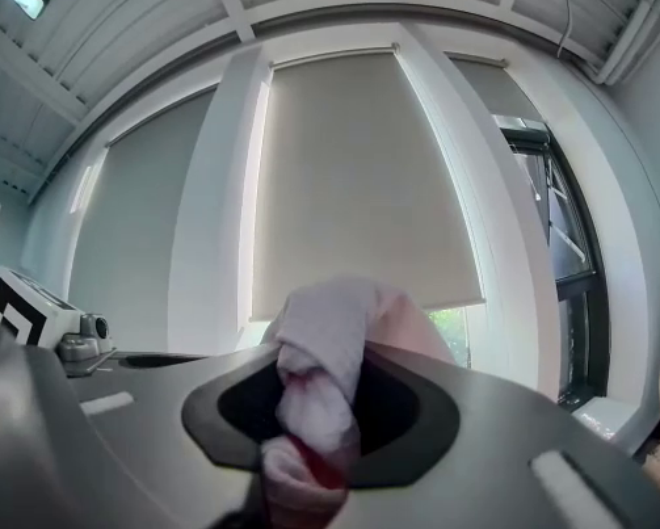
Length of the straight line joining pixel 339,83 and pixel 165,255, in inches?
It's about 47.0 in.
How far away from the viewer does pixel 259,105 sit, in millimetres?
735 mm, roughly.
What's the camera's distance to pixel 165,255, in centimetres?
Around 73.8 cm.
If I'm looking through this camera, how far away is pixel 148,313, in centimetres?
It's roughly 70.7 cm from the lens.
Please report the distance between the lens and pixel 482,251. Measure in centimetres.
Depth: 54.4 cm.
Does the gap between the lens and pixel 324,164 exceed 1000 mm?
no
